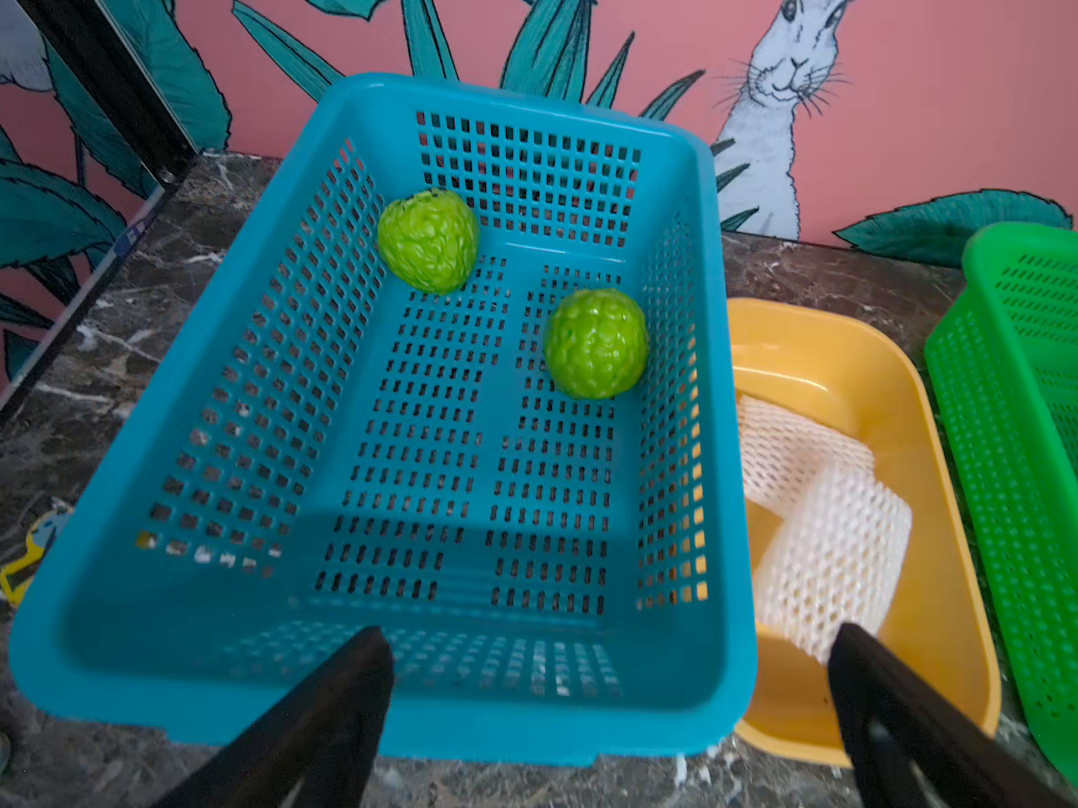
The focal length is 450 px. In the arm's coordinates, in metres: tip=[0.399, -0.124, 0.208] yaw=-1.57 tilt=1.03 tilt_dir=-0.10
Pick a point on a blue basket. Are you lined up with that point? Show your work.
Blue basket: at (180, 665)
Where the gripper would land if lowered vertically: (563, 671)
Gap right in the picture ≈ -0.135 m
Gap up in the picture ≈ 0.001 m
Picture right, in the arm's axes = (cos(yaw), sin(yaw)) = (cos(-1.57), sin(-1.57)) = (0.001, -1.000)
Picture up, in the arm's axes = (-sin(yaw), cos(yaw)) = (1.000, 0.001)
Move = gap right × picture right + gap up × picture up = -0.135 × (0.001, -1.000) + 0.001 × (1.000, 0.001) = (0.001, 0.135) m
Target = tip + move = (0.399, -0.124) + (0.001, 0.135) = (0.400, 0.011) m
Length of the move = √(0.001² + 0.135²) = 0.135 m
Lined up (within 0.02 m)? 0.135 ≥ 0.02, so no
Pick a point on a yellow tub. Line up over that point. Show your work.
Yellow tub: at (943, 559)
Where the gripper would land if lowered vertically: (563, 671)
Gap right in the picture ≈ 0.215 m
Gap up in the picture ≈ 0.052 m
Picture right, in the arm's axes = (cos(yaw), sin(yaw)) = (cos(-1.57), sin(-1.57)) = (0.001, -1.000)
Picture up, in the arm's axes = (-sin(yaw), cos(yaw)) = (1.000, 0.001)
Move = gap right × picture right + gap up × picture up = 0.215 × (0.001, -1.000) + 0.052 × (1.000, 0.001) = (0.052, -0.215) m
Target = tip + move = (0.399, -0.124) + (0.052, -0.215) = (0.451, -0.339) m
Length of the move = √(0.052² + (-0.215)²) = 0.221 m
Lined up to begin with (within 0.02 m)? 0.221 ≥ 0.02, so no
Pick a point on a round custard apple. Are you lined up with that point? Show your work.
Round custard apple: at (596, 342)
Where the gripper would land if lowered vertically: (563, 671)
Gap right in the picture ≈ 0.013 m
Gap up in the picture ≈ 0.166 m
Picture right, in the arm's axes = (cos(yaw), sin(yaw)) = (cos(-1.57), sin(-1.57)) = (0.001, -1.000)
Picture up, in the arm's axes = (-sin(yaw), cos(yaw)) = (1.000, 0.001)
Move = gap right × picture right + gap up × picture up = 0.013 × (0.001, -1.000) + 0.166 × (1.000, 0.001) = (0.166, -0.013) m
Target = tip + move = (0.399, -0.124) + (0.166, -0.013) = (0.565, -0.137) m
Length of the move = √(0.166² + (-0.013)²) = 0.167 m
Lined up (within 0.02 m)? 0.167 ≥ 0.02, so no
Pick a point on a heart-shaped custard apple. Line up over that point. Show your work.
Heart-shaped custard apple: at (430, 240)
Where the gripper would land if lowered vertically: (563, 671)
Gap right in the picture ≈ -0.100 m
Gap up in the picture ≈ 0.239 m
Picture right, in the arm's axes = (cos(yaw), sin(yaw)) = (cos(-1.57), sin(-1.57)) = (0.001, -1.000)
Picture up, in the arm's axes = (-sin(yaw), cos(yaw)) = (1.000, 0.001)
Move = gap right × picture right + gap up × picture up = -0.100 × (0.001, -1.000) + 0.239 × (1.000, 0.001) = (0.239, 0.100) m
Target = tip + move = (0.399, -0.124) + (0.239, 0.100) = (0.638, -0.024) m
Length of the move = √(0.239² + 0.100²) = 0.259 m
Lined up to begin with (within 0.02 m)? 0.259 ≥ 0.02, so no
